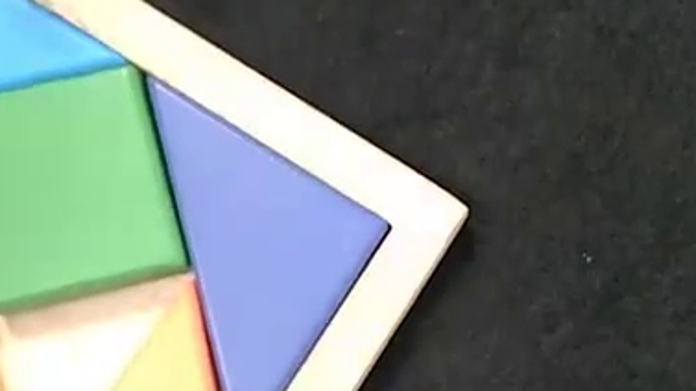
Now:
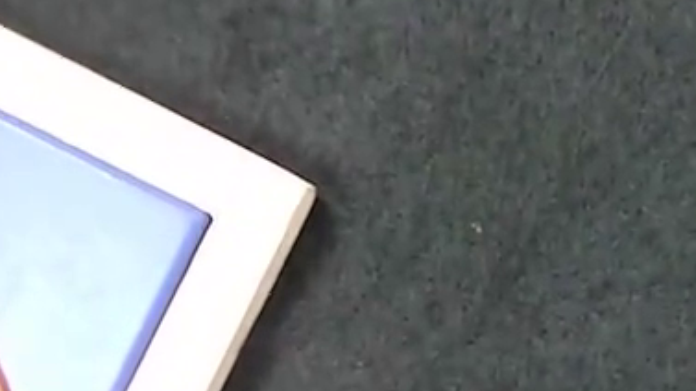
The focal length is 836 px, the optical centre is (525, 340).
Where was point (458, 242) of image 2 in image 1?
[573, 267]
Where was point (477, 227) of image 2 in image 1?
[587, 257]
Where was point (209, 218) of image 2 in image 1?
[389, 226]
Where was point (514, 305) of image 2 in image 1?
[614, 320]
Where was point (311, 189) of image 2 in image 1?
[465, 211]
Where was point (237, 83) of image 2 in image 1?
[414, 128]
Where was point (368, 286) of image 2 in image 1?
[500, 295]
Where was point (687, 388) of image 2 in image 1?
out of view
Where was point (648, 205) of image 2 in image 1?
out of view
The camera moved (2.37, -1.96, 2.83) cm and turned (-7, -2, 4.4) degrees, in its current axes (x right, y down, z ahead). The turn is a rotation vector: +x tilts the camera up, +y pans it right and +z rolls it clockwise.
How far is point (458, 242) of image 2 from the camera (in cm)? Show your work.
Same point in image 1: (573, 267)
Lens distortion: small
With the camera's turn undone = (573, 267) rotated by (7, 2, -4.4) degrees = (594, 158)
Disparity in x = 594 - 458 = 136 px
Pixels from centre = 594 - 525 = 69 px
Depth = (focal length * move right - pixels from centre * move ahead) / disparity = (836 * 2.37 - 69 * 2.83) / 136 = (1981.32 - 195.27) / 136 = 1786.05 / 136 = 13.1 cm
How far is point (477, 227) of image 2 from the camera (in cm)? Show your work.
Same point in image 1: (587, 257)
Lens distortion: small
With the camera's turn undone = (587, 257) rotated by (7, 2, -4.4) degrees = (607, 146)
Disparity in x = 607 - 477 = 130 px
Pixels from centre = 607 - 525 = 82 px
Depth = (focal length * move right - pixels from centre * move ahead) / disparity = (836 * 2.37 - 82 * 2.83) / 130 = (1981.32 - 232.06) / 130 = 1749.26 / 130 = 13.5 cm
